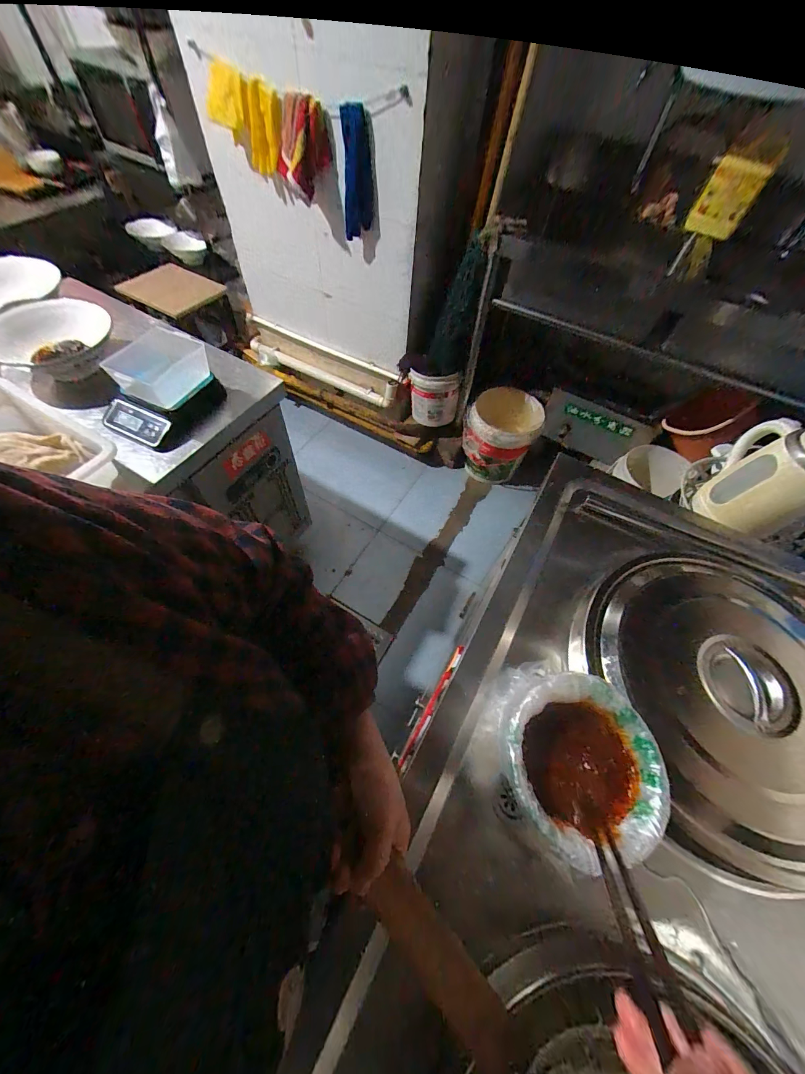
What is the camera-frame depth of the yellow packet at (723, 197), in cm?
105.9
